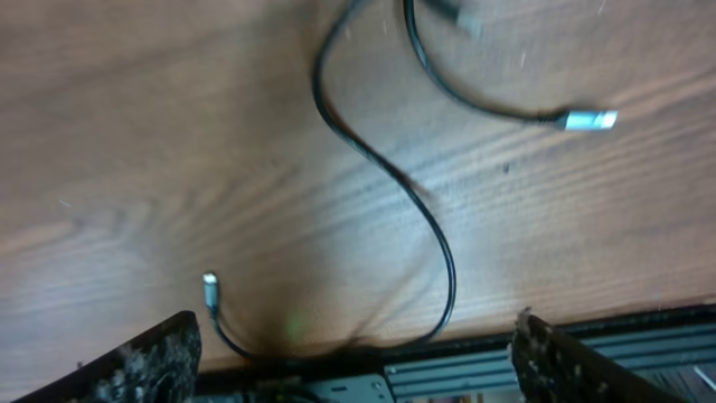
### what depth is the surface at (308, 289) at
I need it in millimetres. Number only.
307

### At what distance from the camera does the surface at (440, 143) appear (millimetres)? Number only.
233

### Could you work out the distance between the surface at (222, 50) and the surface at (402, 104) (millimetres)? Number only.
109

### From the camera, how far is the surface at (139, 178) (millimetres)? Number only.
256

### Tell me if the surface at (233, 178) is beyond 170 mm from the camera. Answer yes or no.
yes

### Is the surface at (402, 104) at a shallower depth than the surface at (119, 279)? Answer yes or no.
yes

